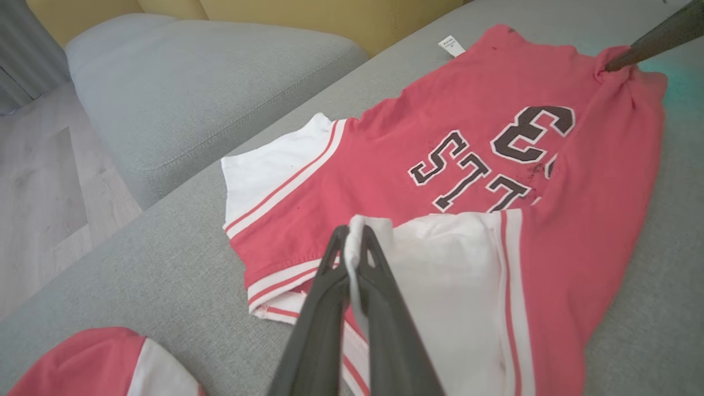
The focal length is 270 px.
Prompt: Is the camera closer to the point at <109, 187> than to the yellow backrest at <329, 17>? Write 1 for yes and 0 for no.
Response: 0

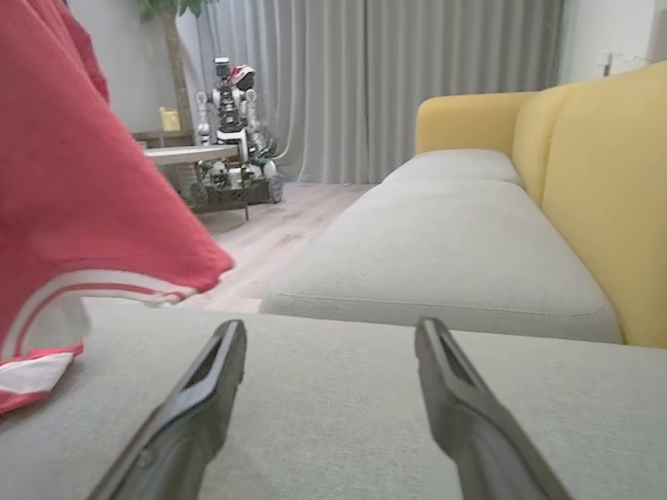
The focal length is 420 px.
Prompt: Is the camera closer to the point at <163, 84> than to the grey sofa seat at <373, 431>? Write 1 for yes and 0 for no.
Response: 0

